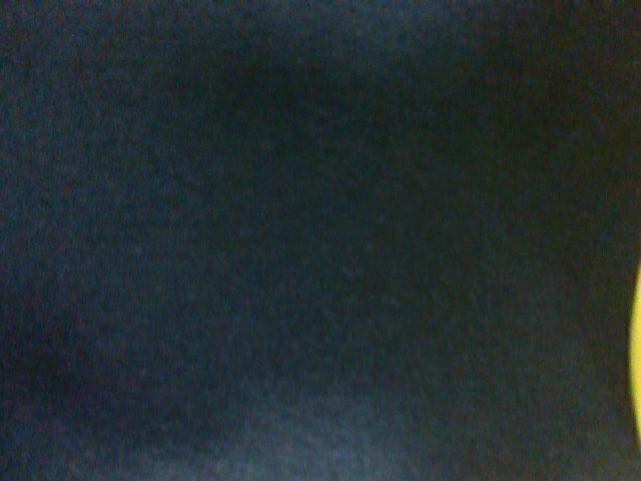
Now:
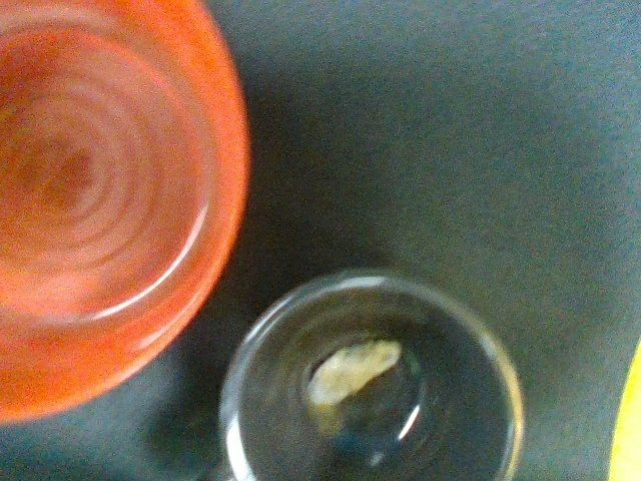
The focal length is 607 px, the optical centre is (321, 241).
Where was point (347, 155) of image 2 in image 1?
out of view
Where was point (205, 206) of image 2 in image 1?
out of view
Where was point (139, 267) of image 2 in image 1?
out of view
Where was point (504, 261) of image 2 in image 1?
out of view
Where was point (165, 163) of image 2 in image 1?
out of view
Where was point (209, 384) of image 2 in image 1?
out of view
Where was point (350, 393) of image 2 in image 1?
out of view
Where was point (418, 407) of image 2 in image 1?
out of view
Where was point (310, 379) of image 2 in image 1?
out of view
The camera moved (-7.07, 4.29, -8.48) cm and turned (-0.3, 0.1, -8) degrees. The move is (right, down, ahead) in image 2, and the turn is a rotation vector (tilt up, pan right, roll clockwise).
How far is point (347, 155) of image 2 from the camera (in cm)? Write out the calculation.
In image 1: out of view, so can't triangulate
Estimated depth ≈ 17.5 cm
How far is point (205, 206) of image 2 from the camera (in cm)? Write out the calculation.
In image 1: out of view, so can't triangulate
Estimated depth ≈ 17.2 cm
